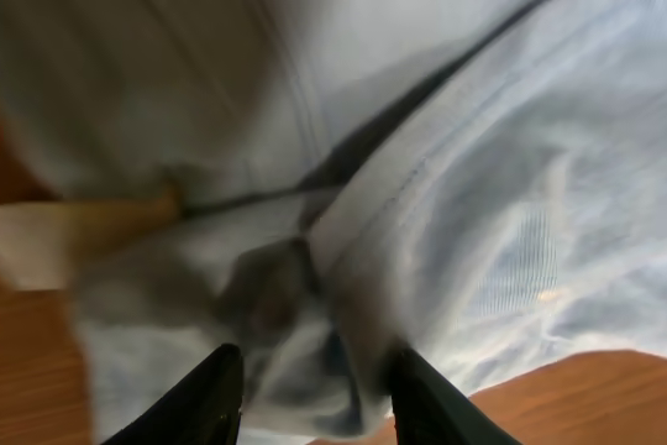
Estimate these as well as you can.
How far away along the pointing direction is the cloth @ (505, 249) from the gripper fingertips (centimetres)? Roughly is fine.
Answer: about 3cm
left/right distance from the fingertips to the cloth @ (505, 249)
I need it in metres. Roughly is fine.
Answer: right by 0.06m
